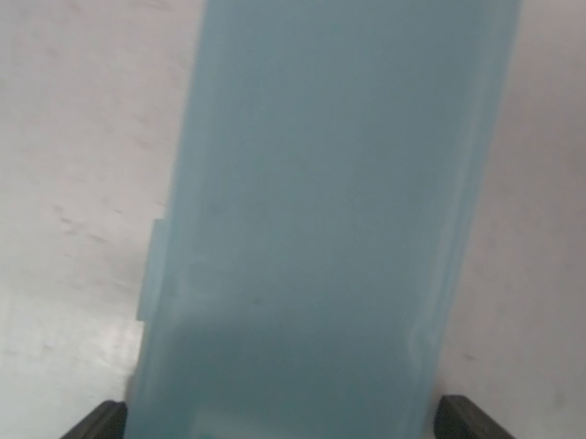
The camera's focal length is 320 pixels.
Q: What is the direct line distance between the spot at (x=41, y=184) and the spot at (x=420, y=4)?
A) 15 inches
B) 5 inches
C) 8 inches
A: B
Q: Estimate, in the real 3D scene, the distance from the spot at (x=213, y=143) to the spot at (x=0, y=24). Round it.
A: 3 inches
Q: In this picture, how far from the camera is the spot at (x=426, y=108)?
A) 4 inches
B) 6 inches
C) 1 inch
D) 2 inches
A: A
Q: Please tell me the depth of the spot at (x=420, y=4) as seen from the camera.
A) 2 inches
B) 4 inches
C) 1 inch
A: B
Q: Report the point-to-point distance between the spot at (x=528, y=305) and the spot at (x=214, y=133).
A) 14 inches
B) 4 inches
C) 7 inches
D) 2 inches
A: B
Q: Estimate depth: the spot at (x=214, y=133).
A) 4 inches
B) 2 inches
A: A
